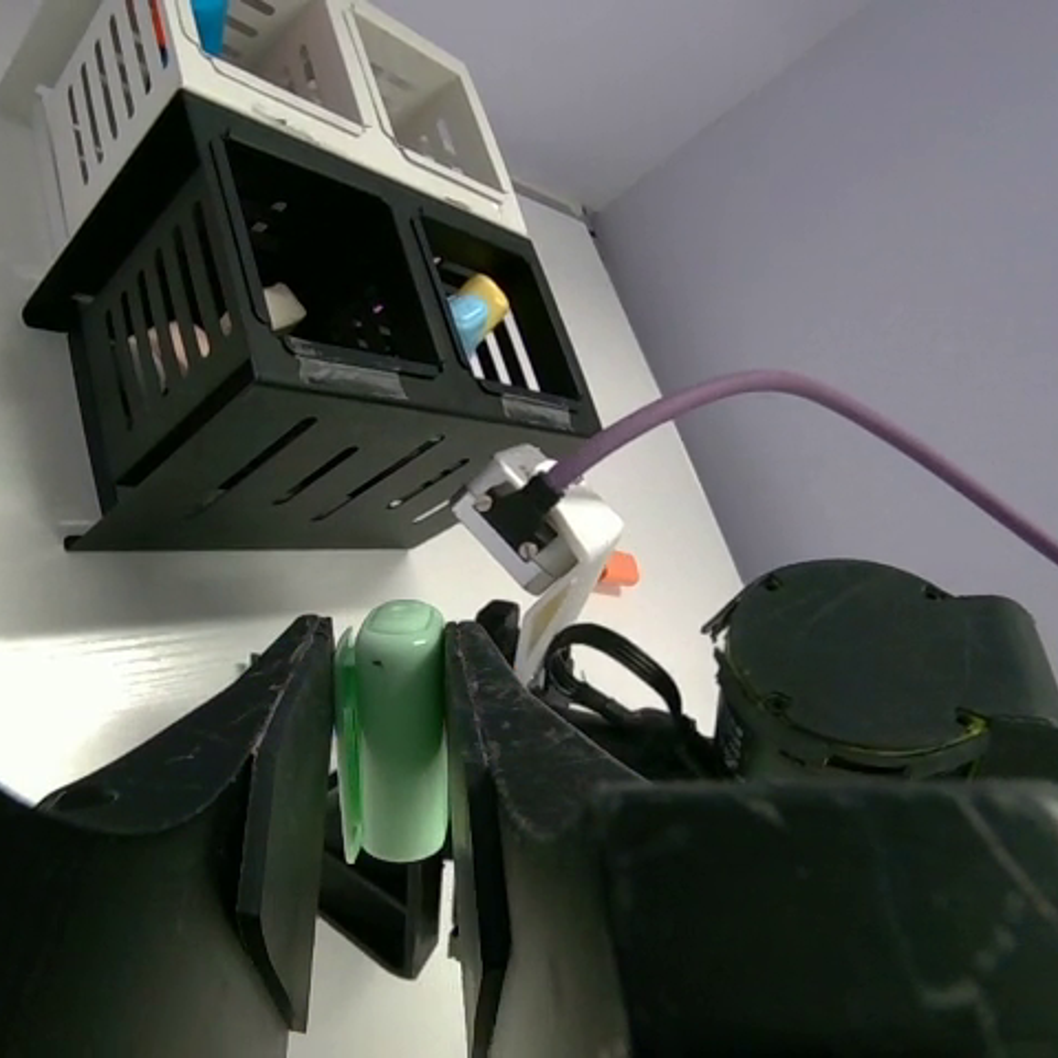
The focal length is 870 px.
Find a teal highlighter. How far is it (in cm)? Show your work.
Pixel: (389, 671)
Endpoints: (388, 602), (394, 860)
Apparent size = √((394 - 388)² + (860 - 602)²) = 258 px
Actual size ≈ 4.4 cm
Distance = focal length × actual size / apparent size = 870 × 4.4 / 258 = 14.8 cm
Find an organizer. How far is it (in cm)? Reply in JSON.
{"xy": [336, 430], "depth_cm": 28.6}
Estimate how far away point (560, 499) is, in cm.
24.4
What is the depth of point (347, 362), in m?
0.269
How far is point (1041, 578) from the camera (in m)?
0.650
